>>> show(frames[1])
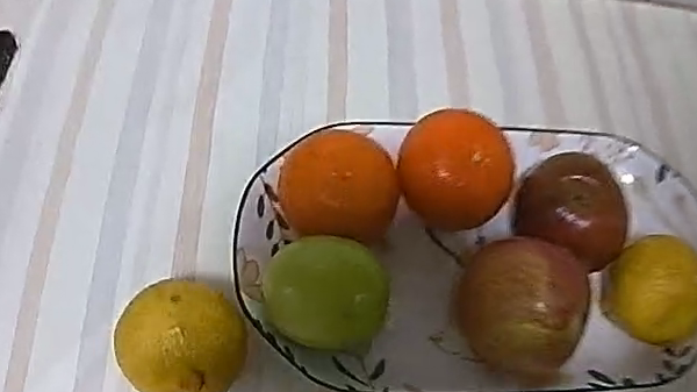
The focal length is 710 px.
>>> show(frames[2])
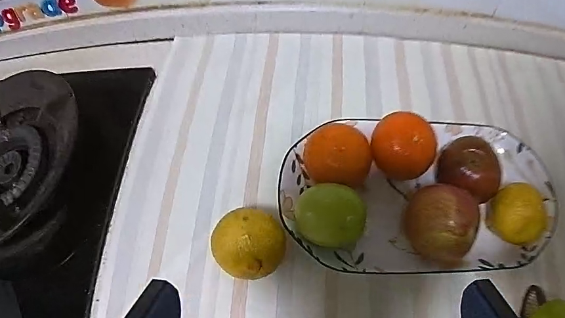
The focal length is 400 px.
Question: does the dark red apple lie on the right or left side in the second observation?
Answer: Right

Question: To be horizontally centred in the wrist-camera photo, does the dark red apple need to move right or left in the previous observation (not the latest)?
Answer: Left

